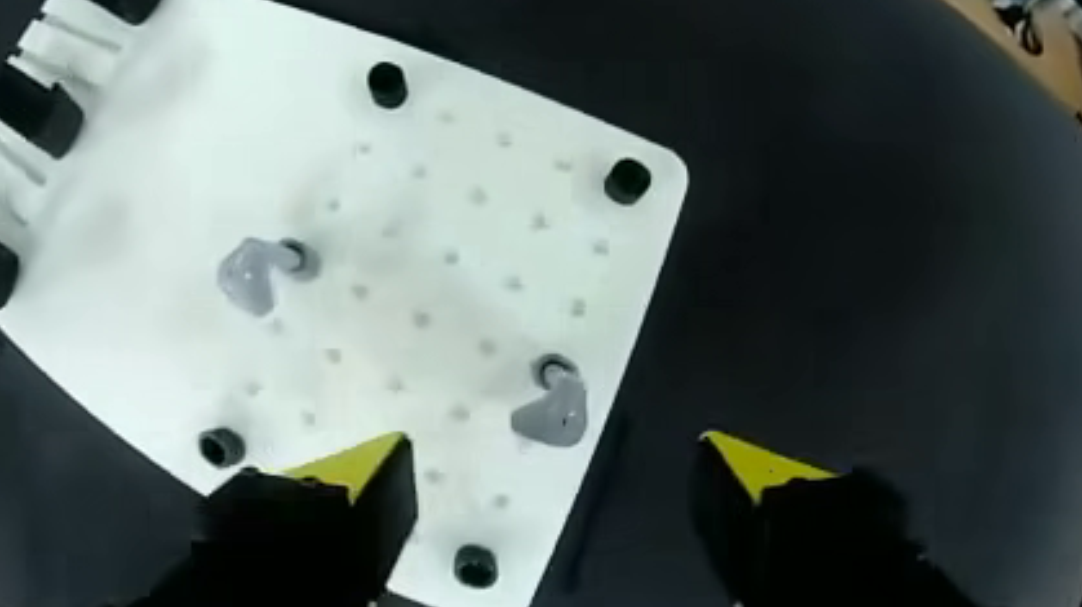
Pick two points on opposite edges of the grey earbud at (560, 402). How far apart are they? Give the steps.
Real size: about 1.8 cm
Endpoints: (538, 440), (578, 373)
Size in the image = sqrt((578 - 538)^2 + (440 - 373)^2) = 78 px
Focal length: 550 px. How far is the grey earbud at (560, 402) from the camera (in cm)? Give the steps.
Depth = focal length * real size / size in the image = 550 * 1.8 / 78 = 12.7 cm
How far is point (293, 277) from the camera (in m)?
0.146
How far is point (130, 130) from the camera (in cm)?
14.4
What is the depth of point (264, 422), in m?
0.135
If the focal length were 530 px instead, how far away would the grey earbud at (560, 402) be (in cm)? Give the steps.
Depth = focal length * real size / size in the image = 530 * 1.8 / 78 = 12.2 cm
